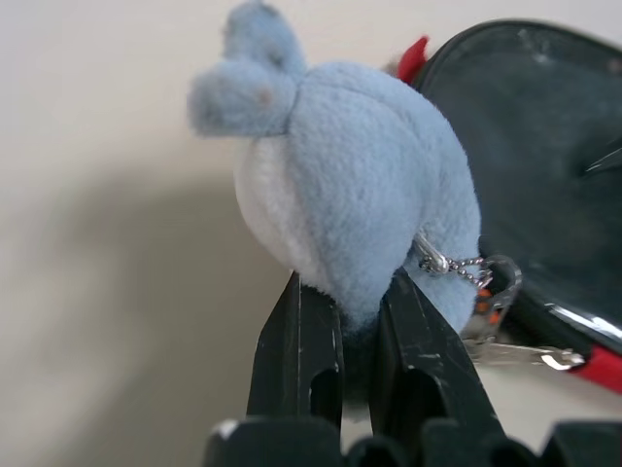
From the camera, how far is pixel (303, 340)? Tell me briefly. Along the camera's viewing axis, pixel (303, 340) is 6.2 centimetres out.
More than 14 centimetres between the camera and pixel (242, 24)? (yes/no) no
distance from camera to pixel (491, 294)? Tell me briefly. Seen from the camera, pixel (491, 294) lies at a depth of 10.7 centimetres.
